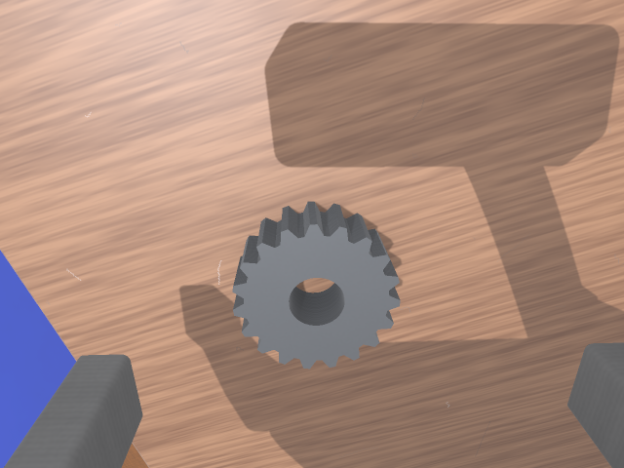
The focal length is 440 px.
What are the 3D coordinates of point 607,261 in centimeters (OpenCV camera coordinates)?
(8.3, 0.8, 12.2)

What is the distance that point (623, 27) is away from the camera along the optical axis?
97 mm

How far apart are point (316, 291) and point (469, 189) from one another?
49mm

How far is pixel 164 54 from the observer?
9.6cm

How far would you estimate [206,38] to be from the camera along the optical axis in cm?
9.5

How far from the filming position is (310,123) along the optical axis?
4.06 inches

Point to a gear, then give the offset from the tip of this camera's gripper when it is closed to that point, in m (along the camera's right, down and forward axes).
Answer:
[325,311], offset (-0.006, -0.009, 0.028)

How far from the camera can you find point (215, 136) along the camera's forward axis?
0.340 feet

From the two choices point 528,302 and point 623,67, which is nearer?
point 623,67

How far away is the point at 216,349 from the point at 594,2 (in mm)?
128

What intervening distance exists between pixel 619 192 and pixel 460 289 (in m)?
0.047

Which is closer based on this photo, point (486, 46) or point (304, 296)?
point (486, 46)

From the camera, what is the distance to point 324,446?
0.479 feet

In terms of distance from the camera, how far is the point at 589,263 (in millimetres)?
122

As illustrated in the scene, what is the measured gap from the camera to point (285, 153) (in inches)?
4.16

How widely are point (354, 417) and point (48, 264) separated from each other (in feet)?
0.333

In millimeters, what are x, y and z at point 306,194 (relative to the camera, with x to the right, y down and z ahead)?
(-1, -10, 110)
